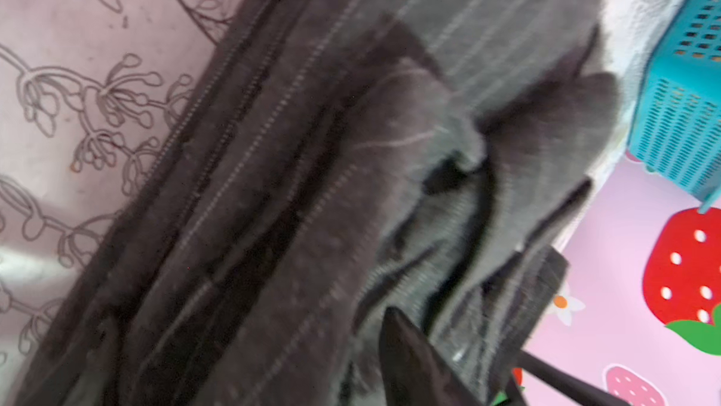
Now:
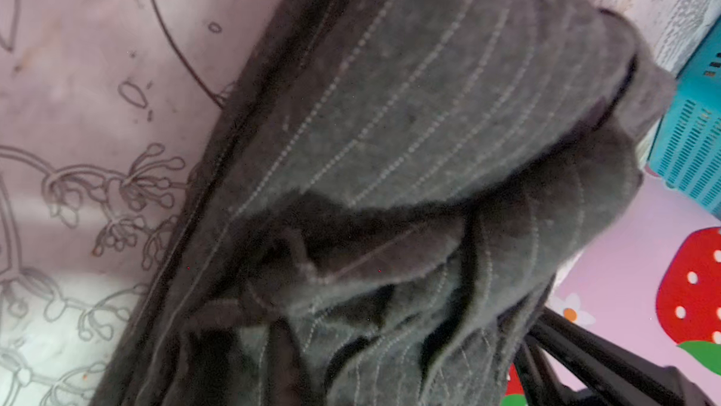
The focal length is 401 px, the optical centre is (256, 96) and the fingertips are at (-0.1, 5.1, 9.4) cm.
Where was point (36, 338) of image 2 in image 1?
[15, 258]
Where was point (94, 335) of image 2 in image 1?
[75, 263]
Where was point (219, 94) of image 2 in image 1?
[195, 9]
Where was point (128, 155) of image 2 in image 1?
[104, 63]
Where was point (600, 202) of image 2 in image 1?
[595, 126]
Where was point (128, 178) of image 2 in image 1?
[104, 88]
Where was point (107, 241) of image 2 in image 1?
[85, 156]
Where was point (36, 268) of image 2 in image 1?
[12, 177]
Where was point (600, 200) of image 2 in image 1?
[595, 123]
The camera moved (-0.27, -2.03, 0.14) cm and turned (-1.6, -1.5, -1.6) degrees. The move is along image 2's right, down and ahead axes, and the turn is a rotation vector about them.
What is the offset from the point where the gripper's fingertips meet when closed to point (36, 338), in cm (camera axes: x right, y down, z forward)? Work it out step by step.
In image 1: (15, 258)
Lens distortion: small
Corrected for the turn = (15, 258) rotated by (1.6, 1.5, 1.6) degrees = (27, 236)
Parallax in y = 236 − 338 = -102 px
Pixels from centre = 236 − 96 = 140 px
Depth = (focal length × move down − pixels from centre × move ahead) ÷ parallax = (401 × (-2.03) − 140 × 0.14) ÷ (-102) = (-814.03 − 19.6) ÷ (-102) = -833.63 ÷ (-102) = 8.2 cm
Right of the camera ≈ -4.5 cm
Down from the camera ≈ 4.6 cm
From the fingertips = (right, down, depth) − fingertips = (-4.5, 4.6, 8.2) − (-0.1, 5.1, 9.4) = (-4.4, -0.5, -1.2) cm
Between the fingers? maybe
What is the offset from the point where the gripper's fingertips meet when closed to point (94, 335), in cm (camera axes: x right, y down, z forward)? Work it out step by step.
In image 1: (75, 263)
Lens distortion: small
Corrected for the turn = (75, 263) rotated by (1.6, 1.5, 1.6) degrees = (85, 243)
Parallax in y = 243 − 335 = -92 px
Pixels from centre = 243 − 96 = 147 px
Depth = (focal length × move down − pixels from centre × move ahead) ÷ parallax = (401 × (-2.03) − 147 × 0.14) ÷ (-92) = (-814.03 − 20.58) ÷ (-92) = -834.61 ÷ (-92) = 9.1 cm
Right of the camera ≈ -3.7 cm
Down from the camera ≈ 5.0 cm
From the fingertips = (right, down, depth) − fingertips = (-3.7, 5.0, 9.1) − (-0.1, 5.1, 9.4) = (-3.6, -0.1, -0.3) cm
Between the fingers? maybe
